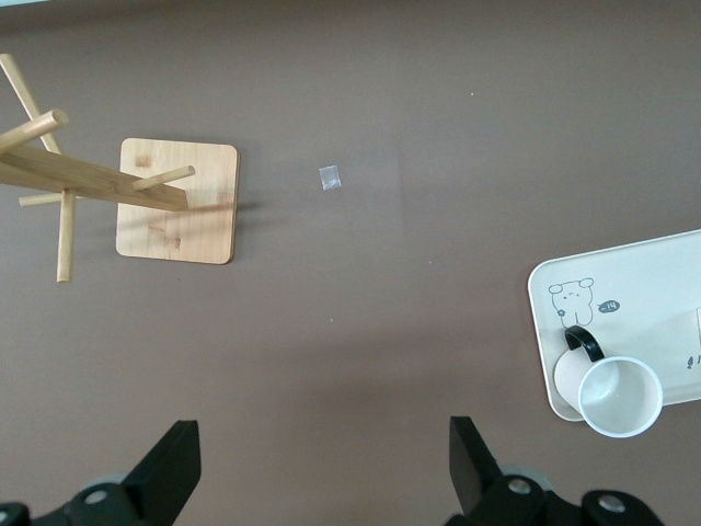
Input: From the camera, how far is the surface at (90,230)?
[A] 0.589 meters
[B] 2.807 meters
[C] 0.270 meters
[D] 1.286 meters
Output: A
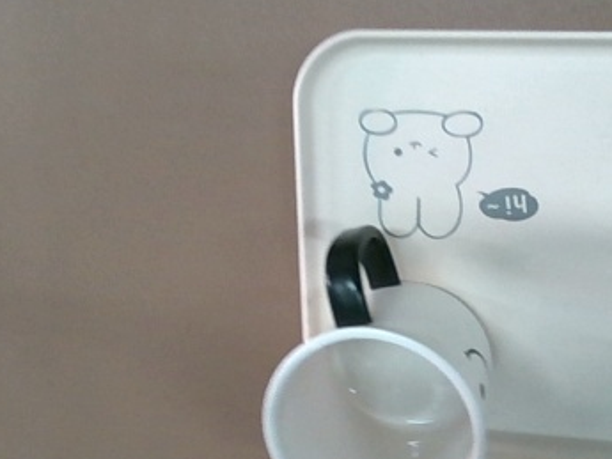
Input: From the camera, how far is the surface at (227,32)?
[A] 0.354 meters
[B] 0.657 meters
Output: A
